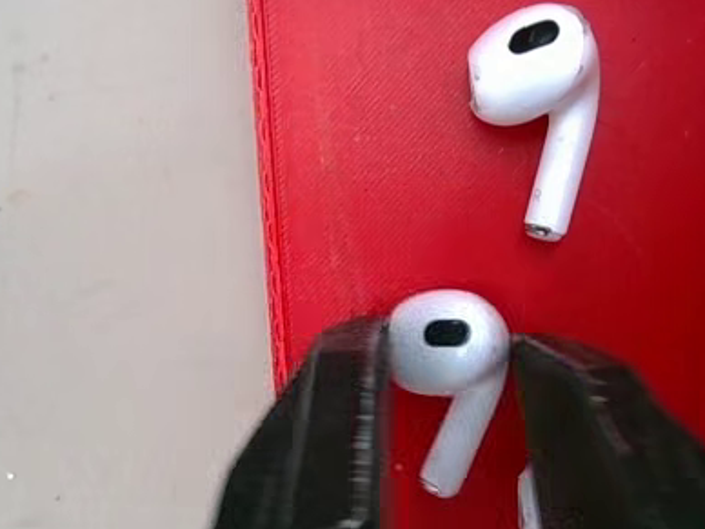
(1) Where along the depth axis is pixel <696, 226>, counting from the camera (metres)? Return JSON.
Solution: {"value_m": 0.105}
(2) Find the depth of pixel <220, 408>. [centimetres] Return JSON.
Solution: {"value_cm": 11.4}
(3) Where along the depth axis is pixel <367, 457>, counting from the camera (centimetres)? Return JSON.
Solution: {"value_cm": 6.5}
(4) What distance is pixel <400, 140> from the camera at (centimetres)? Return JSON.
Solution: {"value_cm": 10.7}
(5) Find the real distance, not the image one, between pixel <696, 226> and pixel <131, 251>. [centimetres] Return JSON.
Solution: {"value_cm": 8.6}
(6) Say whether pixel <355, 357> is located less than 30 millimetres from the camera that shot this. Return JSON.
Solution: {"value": false}
